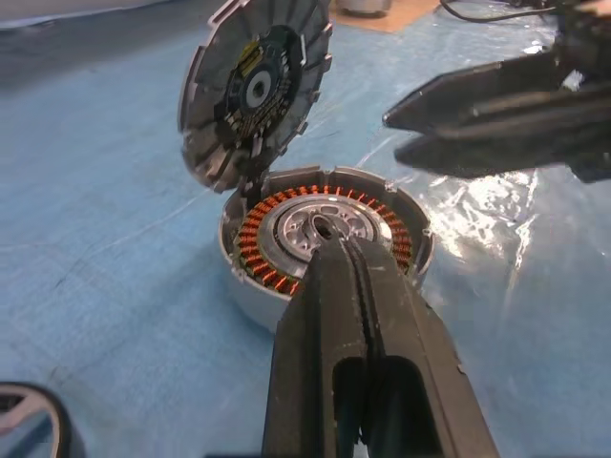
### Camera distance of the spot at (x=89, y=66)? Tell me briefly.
The camera is 39.9 cm from the spot at (x=89, y=66).

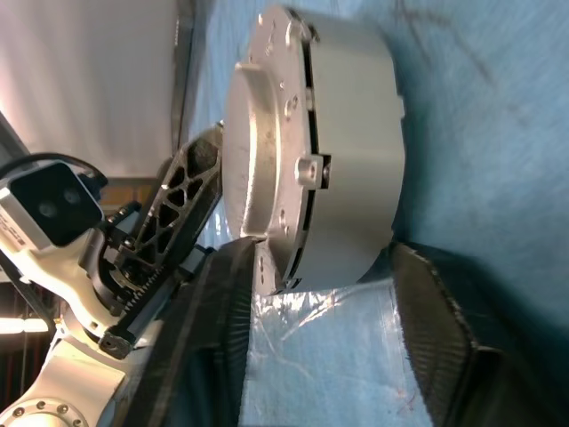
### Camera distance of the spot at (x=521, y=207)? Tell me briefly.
The camera is 6.9 cm from the spot at (x=521, y=207).

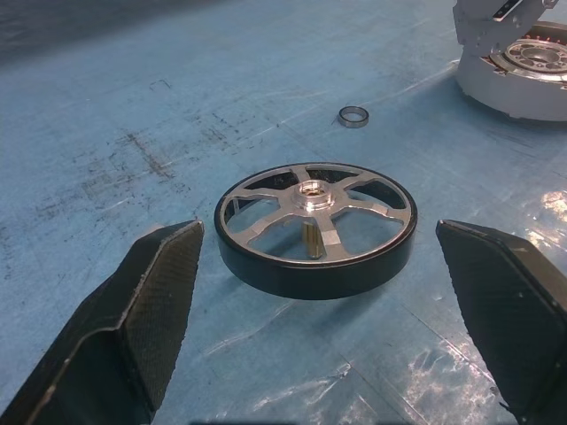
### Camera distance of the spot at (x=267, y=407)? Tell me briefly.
The camera is 12.1 cm from the spot at (x=267, y=407).

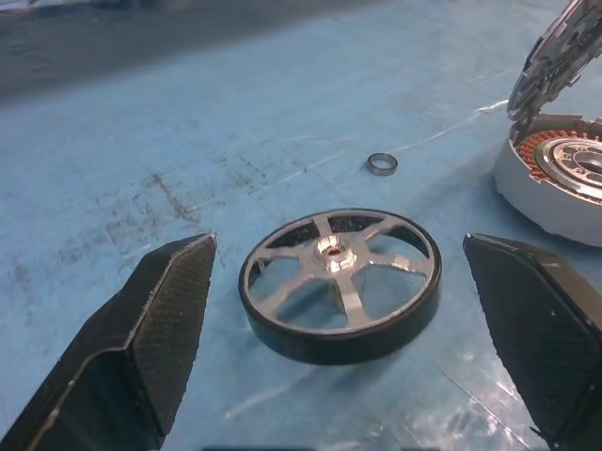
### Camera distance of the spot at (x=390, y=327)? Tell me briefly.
The camera is 12.7 cm from the spot at (x=390, y=327).

